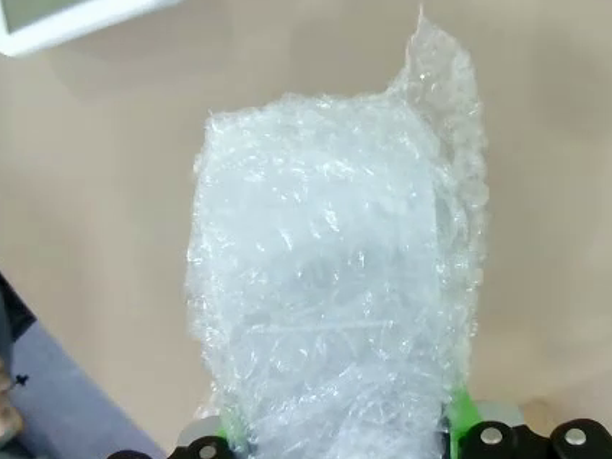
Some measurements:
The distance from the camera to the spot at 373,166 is 99mm.
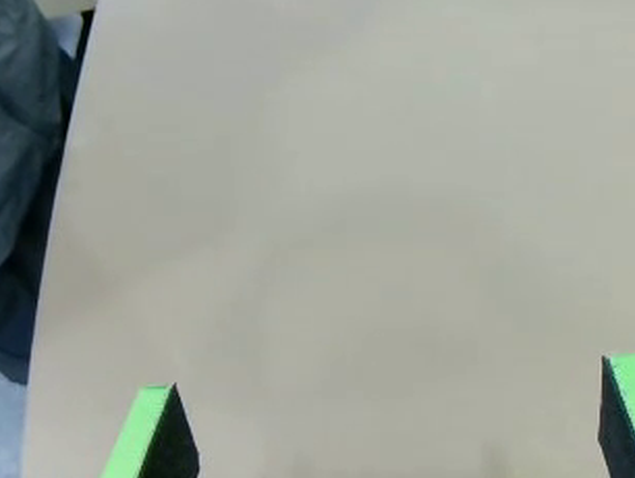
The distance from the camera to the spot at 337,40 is 493mm.
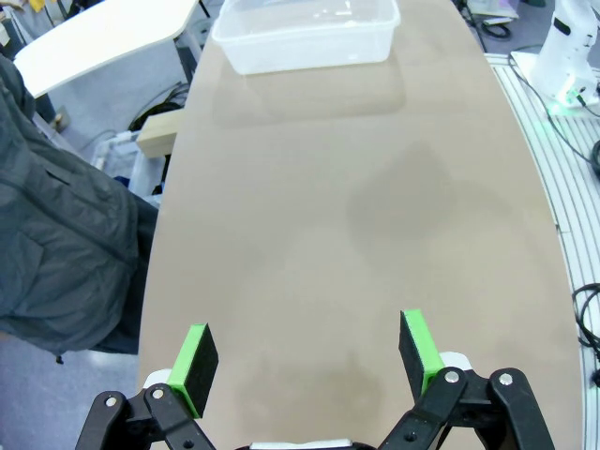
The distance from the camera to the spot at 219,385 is 384mm.
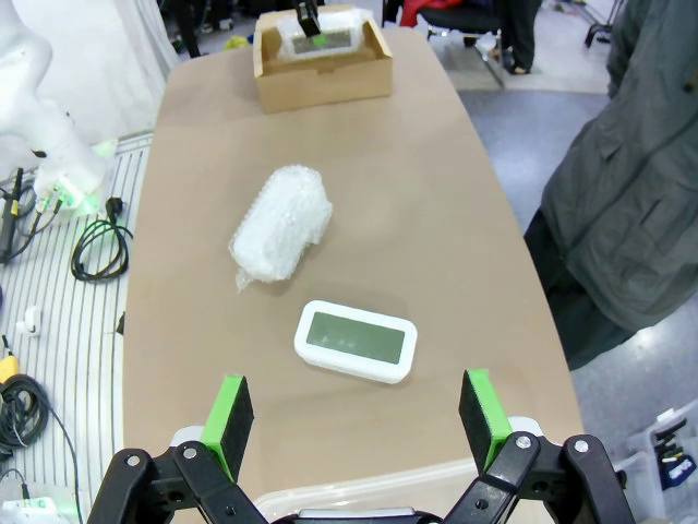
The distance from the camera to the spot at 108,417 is 576mm.
